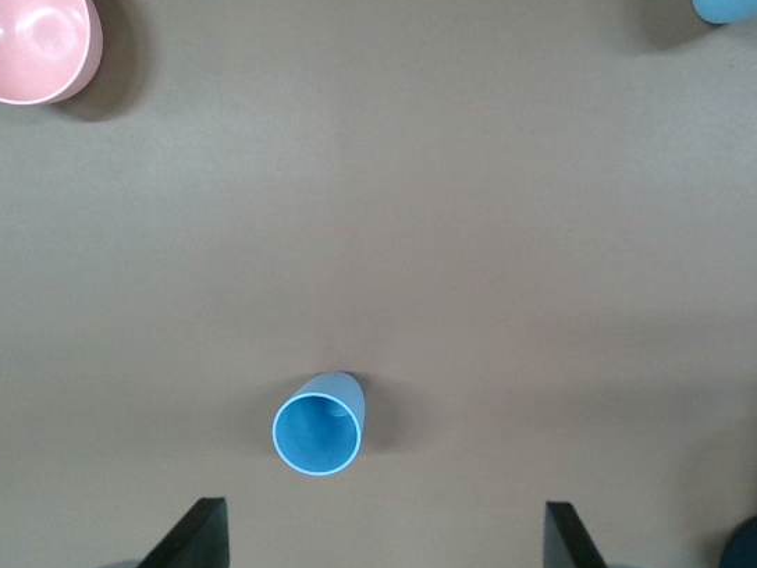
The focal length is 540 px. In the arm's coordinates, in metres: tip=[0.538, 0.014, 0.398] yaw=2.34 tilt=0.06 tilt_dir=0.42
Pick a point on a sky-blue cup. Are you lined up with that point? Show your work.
Sky-blue cup: at (319, 425)
Spot straight below the gripper: (420, 308)
Offset right in the picture ≈ -0.103 m
Offset up in the picture ≈ -0.113 m
Picture right, in the arm's axes = (cos(yaw), sin(yaw)) = (cos(2.34), sin(2.34)) = (-0.696, 0.718)
Picture up, in the arm's axes = (-sin(yaw), cos(yaw)) = (-0.718, -0.696)
Move = offset right × picture right + offset up × picture up = -0.103 × (-0.696, 0.718) + (-0.113) × (-0.718, -0.696) = (0.153, 0.005) m
New position = tip + move = (0.538, 0.014) + (0.153, 0.005) = (0.691, 0.019) m
Distance to move = √(0.153² + 0.005²) = 0.153 m
Lined up (within 0.02 m)? 0.153 ≥ 0.02, so no
